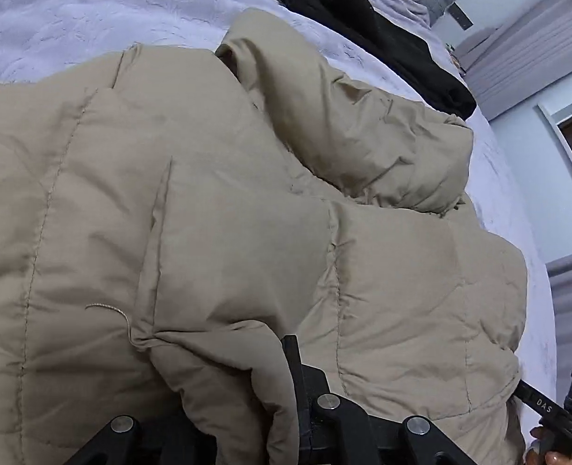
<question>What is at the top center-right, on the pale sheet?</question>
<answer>a strip of black fabric</answer>
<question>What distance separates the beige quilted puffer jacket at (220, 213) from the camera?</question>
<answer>0.094 m.</answer>
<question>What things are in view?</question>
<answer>beige jacket, black fabric, pale bedding, grippers, part of a hand</answer>
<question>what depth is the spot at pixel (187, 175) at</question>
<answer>0.096 m.</answer>
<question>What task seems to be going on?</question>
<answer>folding a jacket</answer>
